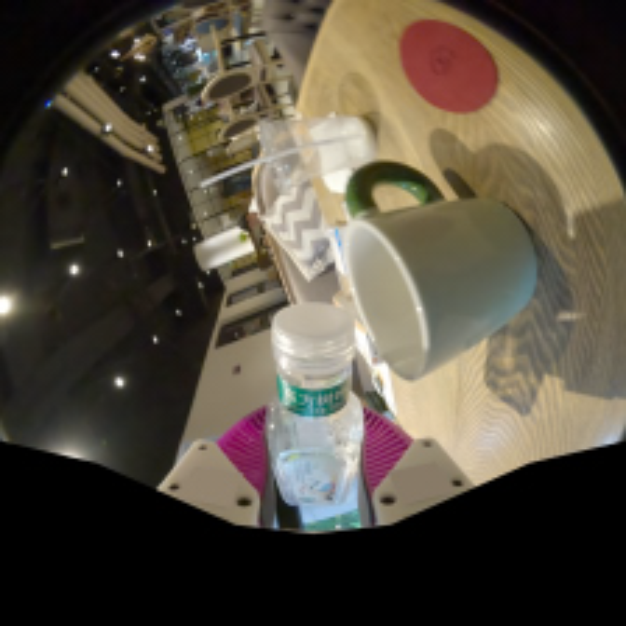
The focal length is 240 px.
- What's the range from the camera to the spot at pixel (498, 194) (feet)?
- ~0.3 ft.
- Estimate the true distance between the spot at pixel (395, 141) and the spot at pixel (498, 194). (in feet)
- ~0.4 ft.
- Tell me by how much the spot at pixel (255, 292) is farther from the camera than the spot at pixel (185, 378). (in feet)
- ~8.8 ft.
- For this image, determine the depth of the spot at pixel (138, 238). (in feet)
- ~11.5 ft.
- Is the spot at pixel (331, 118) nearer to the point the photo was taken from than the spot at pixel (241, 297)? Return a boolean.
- True
